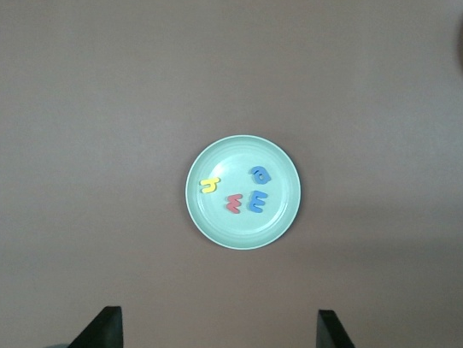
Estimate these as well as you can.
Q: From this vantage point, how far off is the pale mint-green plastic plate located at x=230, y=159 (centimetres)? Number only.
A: 59.5
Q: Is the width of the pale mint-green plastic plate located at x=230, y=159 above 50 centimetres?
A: No
